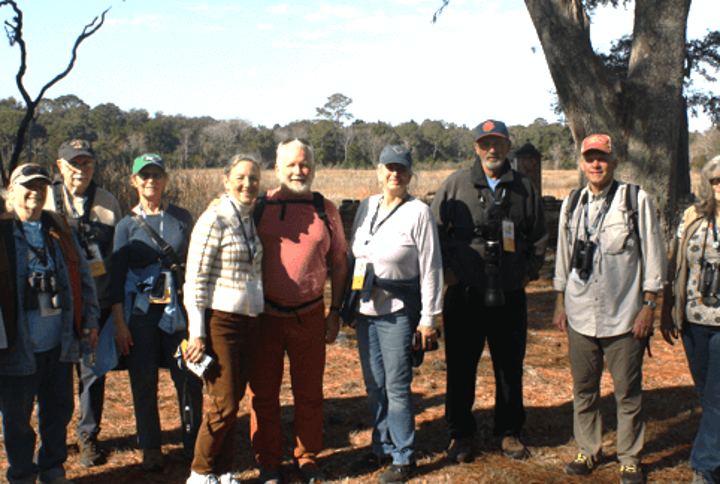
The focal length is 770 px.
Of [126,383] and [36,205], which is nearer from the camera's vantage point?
[36,205]

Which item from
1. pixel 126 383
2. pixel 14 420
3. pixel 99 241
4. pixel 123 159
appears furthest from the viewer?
pixel 123 159

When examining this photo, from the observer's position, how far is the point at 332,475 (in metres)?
4.43

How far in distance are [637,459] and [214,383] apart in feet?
7.65

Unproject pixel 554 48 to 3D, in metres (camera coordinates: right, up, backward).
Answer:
(2.78, 2.76, -10.94)

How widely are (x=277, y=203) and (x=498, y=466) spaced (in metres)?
2.01

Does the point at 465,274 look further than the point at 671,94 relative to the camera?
No

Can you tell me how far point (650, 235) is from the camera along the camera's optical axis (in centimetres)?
411

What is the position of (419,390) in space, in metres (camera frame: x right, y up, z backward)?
(0.47, -1.19, -6.18)

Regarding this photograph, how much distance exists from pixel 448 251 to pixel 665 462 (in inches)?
70.1

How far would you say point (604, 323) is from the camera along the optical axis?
13.6 feet

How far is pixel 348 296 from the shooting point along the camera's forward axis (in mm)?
4371

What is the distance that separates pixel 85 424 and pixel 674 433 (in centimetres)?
375

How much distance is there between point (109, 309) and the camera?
4630mm

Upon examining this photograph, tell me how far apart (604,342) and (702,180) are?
1016 mm

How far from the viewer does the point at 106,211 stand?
15.7 feet

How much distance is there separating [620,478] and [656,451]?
62cm

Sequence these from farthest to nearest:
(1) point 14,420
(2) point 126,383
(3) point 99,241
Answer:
1. (2) point 126,383
2. (3) point 99,241
3. (1) point 14,420

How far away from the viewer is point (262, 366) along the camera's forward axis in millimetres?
4149

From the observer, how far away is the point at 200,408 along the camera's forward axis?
14.6 ft

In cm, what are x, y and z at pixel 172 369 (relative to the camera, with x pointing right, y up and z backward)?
(-106, -73, -440)

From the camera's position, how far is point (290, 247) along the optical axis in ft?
13.3

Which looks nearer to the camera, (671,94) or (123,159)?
(671,94)
